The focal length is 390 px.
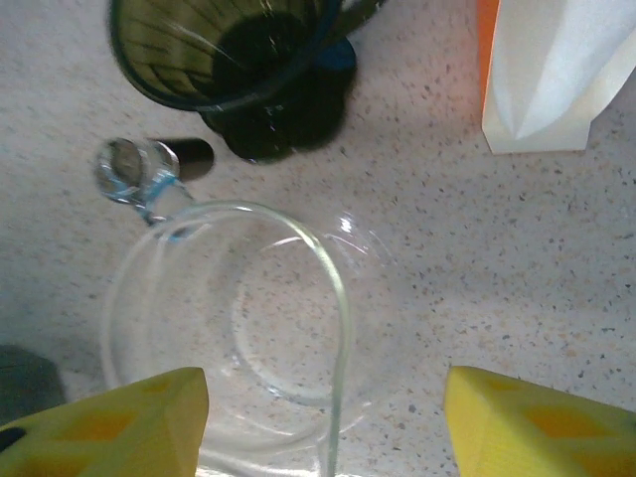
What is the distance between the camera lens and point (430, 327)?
20.1 cm

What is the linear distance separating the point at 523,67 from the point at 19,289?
12.65 inches

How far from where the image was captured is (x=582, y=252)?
191 millimetres

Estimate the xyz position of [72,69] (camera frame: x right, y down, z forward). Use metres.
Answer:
(-0.177, -0.124, 0.276)

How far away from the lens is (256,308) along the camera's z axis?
221 millimetres

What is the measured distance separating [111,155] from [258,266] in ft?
0.365

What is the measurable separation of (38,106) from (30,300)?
139 millimetres

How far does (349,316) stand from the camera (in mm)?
210

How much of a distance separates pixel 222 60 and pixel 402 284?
0.156m

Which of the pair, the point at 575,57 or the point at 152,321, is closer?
the point at 575,57

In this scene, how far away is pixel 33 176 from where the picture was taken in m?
0.269

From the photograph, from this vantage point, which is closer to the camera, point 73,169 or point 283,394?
point 283,394

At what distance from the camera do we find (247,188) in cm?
23.3

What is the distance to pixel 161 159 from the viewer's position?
0.132m

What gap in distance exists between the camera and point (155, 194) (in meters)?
0.130

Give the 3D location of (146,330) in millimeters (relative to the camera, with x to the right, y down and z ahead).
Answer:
(-105, 53, 234)

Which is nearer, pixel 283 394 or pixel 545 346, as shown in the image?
pixel 545 346
